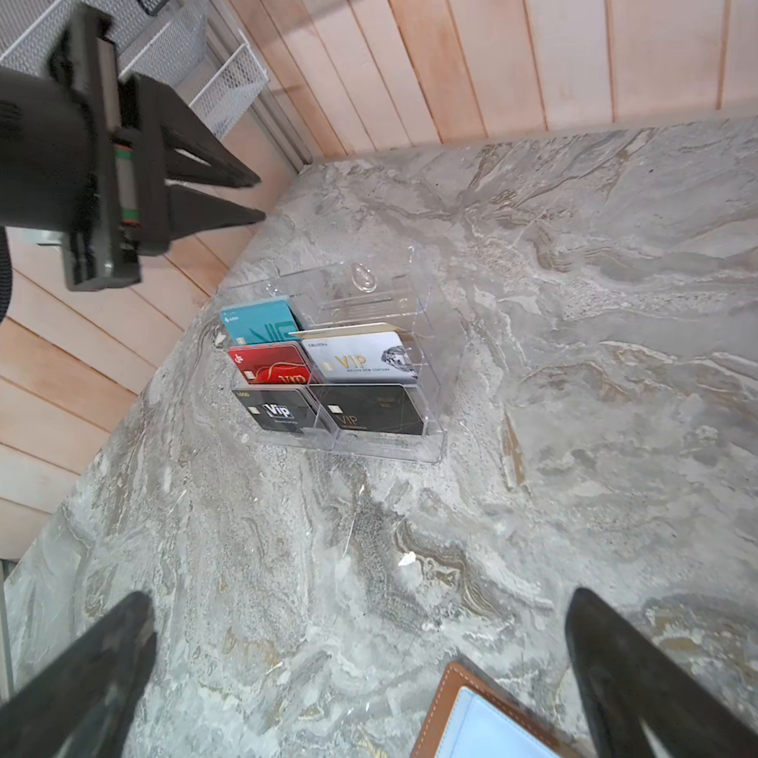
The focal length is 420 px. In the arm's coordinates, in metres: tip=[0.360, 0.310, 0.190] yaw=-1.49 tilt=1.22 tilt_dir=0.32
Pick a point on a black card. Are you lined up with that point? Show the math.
Black card: pixel (283, 412)
Spot straight below the gripper: (539, 682)
Offset right in the picture ≈ -0.159 m
Offset up in the picture ≈ 0.188 m
Picture right, in the arm's axes = (cos(yaw), sin(yaw)) = (cos(-1.49), sin(-1.49)) = (0.081, -0.997)
Picture up, in the arm's axes = (-sin(yaw), cos(yaw)) = (0.997, 0.081)
Move = offset right × picture right + offset up × picture up = -0.159 × (0.081, -0.997) + 0.188 × (0.997, 0.081) = (0.175, 0.174) m
Target = tip + move = (0.360, 0.310) + (0.175, 0.174) = (0.535, 0.484) m
Distance to move = √(0.175² + 0.174²) = 0.247 m
Lined up (within 0.02 m)? 0.247 ≥ 0.02, so no
